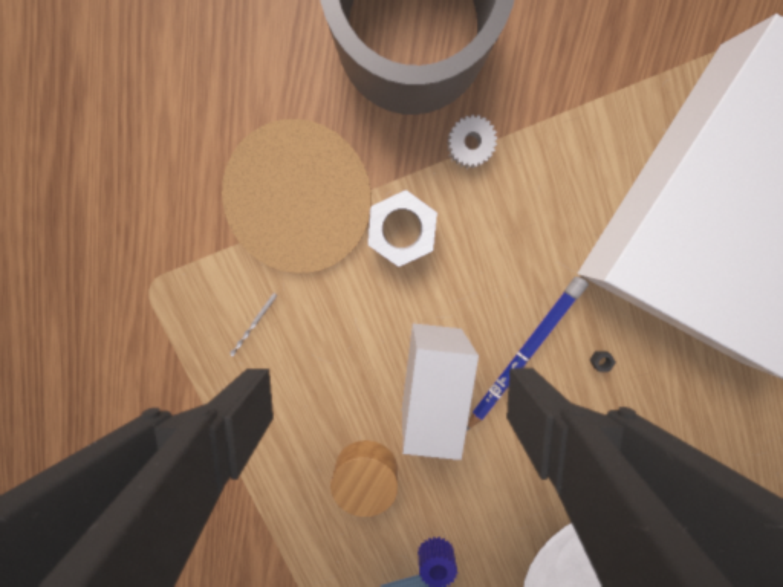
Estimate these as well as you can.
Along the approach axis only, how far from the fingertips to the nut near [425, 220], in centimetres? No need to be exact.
approximately 8 centimetres
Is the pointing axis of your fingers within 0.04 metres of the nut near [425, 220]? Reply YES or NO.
NO
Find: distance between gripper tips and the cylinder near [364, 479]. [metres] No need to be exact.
approximately 0.13 metres
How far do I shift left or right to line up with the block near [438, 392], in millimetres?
right 26 millimetres
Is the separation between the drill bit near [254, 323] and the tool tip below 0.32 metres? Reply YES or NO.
YES
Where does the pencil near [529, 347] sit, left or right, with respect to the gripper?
right
